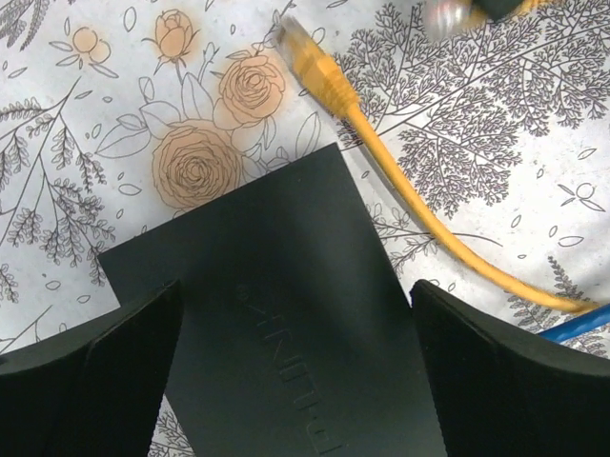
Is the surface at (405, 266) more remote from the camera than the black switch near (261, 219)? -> Yes
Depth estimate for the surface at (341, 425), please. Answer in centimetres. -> Close to 15.2 centimetres.
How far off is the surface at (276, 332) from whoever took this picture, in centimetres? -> 15.1 centimetres, roughly.
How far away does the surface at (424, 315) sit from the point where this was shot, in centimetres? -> I'd estimate 13.5 centimetres.
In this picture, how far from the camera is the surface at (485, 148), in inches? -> 6.5 inches or so.
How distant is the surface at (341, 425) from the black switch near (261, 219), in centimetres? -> Estimated: 8.3 centimetres.
